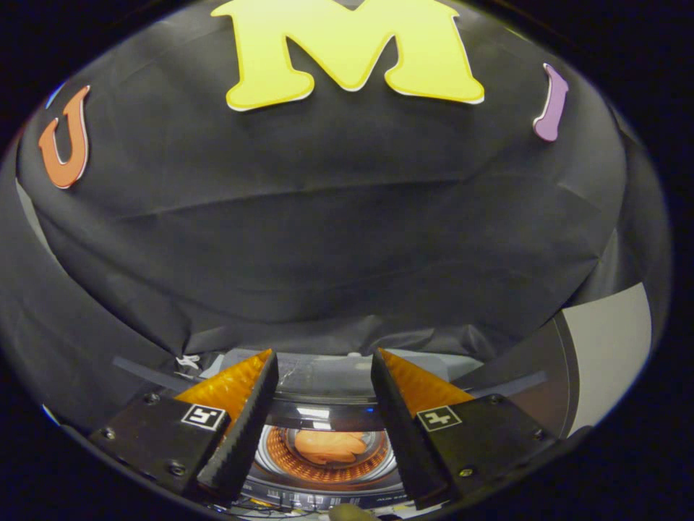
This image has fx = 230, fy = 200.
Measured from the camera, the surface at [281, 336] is 34.2 inches away.
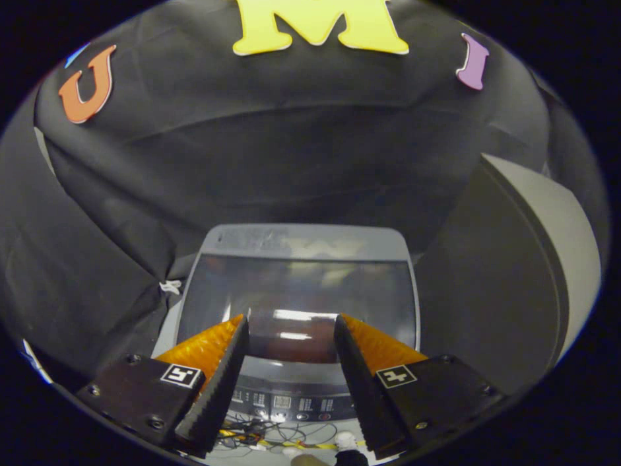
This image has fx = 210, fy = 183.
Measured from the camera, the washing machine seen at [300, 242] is 13.4 inches away.
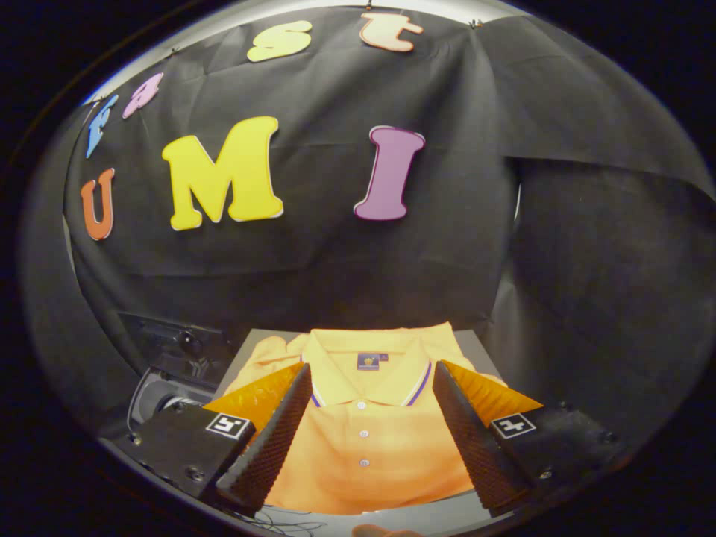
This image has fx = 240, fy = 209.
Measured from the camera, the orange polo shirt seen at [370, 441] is 6.7 inches away.
